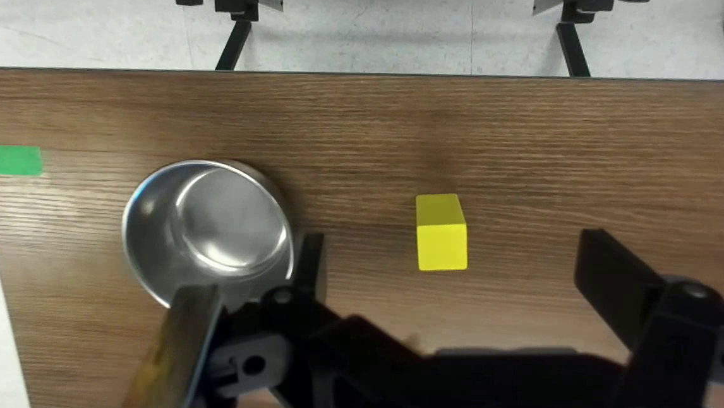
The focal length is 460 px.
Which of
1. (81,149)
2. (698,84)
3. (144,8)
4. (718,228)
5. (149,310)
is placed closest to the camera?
(698,84)

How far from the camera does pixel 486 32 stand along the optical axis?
912mm

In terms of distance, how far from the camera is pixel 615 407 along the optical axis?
0.239 feet

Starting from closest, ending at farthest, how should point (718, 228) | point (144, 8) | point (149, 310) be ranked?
point (718, 228) → point (149, 310) → point (144, 8)

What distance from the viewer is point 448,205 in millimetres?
304

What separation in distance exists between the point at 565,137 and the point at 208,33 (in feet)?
3.028

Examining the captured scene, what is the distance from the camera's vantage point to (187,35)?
1.036m

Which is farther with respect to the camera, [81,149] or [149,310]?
[149,310]

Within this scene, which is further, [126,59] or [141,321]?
[126,59]

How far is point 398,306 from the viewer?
1.196ft

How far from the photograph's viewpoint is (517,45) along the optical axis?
912mm

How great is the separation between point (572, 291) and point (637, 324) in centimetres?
23.4

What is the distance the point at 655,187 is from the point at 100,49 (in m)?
1.160

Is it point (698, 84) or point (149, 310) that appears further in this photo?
point (149, 310)

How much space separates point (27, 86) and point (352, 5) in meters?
0.706

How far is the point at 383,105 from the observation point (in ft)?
1.042

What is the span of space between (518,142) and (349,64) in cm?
70.7

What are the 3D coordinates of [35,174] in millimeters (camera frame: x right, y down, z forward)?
(-251, -22, 362)

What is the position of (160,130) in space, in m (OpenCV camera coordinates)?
(-0.147, -0.053, 0.341)

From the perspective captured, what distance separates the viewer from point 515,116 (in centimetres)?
31.0

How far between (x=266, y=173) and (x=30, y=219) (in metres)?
0.201

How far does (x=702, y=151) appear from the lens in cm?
30.1

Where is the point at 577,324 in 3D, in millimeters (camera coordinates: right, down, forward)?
(165, 92, 351)
